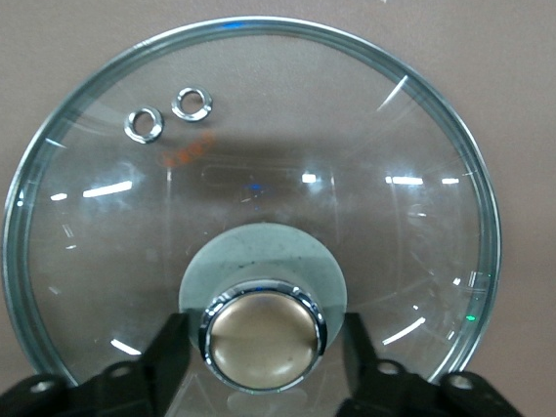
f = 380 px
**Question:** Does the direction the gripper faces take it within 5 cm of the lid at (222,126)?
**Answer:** No.

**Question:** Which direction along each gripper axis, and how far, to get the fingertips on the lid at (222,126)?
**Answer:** 2.1 cm left, 8.9 cm up and 2.1 cm forward.

